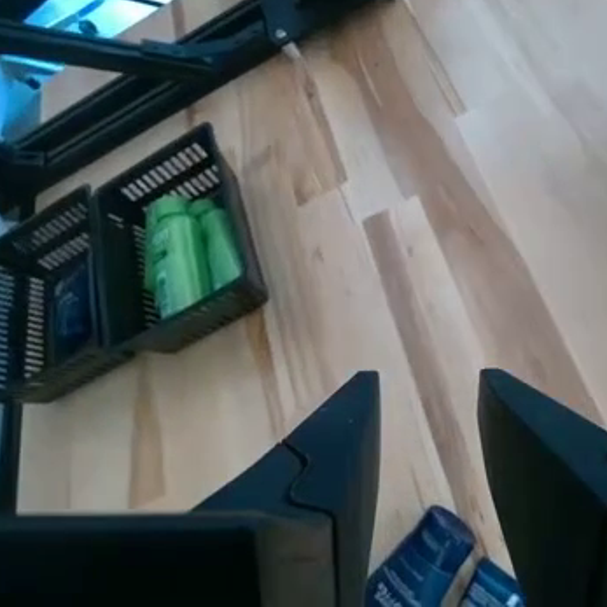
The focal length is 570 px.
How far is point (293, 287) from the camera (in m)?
0.402
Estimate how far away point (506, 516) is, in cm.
8.9
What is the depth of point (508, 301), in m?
0.337
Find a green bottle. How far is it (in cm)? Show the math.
Position in the image: (181, 273)
Endpoints: (149, 259), (203, 251)
Apparent size = √((203 − 149)² + (259 − 251)²) = 55 px
Real size ≈ 4.0 cm
Depth = focal length × real size ÷ apparent size = 570 × 4.0 ÷ 55 = 41.5 cm
